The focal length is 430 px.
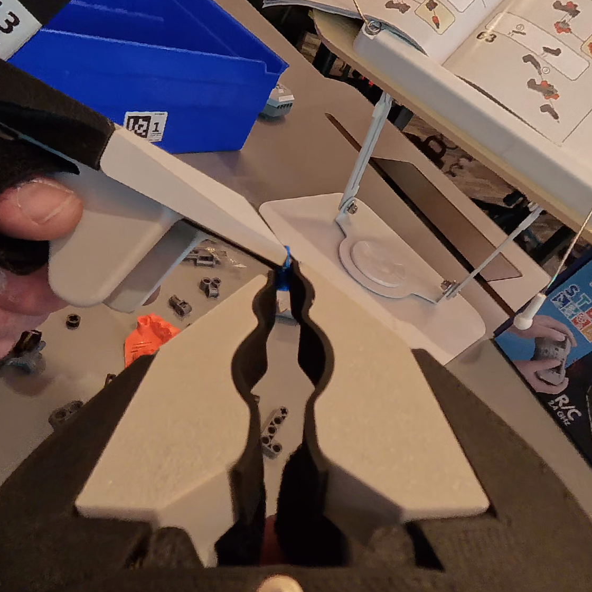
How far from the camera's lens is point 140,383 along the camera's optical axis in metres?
0.084

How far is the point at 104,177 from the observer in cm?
13.9

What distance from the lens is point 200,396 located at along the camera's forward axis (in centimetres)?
8.1

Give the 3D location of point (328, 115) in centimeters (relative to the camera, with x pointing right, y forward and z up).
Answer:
(5.0, 69.3, 28.8)

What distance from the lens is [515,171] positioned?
0.959 ft

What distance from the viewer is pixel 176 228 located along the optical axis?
0.168 m

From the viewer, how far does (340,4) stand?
318mm

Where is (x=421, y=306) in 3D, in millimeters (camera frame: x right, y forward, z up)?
(121, 419, -10)

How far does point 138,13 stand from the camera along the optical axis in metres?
0.493

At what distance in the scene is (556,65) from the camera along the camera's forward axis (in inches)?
11.33

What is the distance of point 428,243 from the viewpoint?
0.525m

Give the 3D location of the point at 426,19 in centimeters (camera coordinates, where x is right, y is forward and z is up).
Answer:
(8.6, 29.5, 18.4)
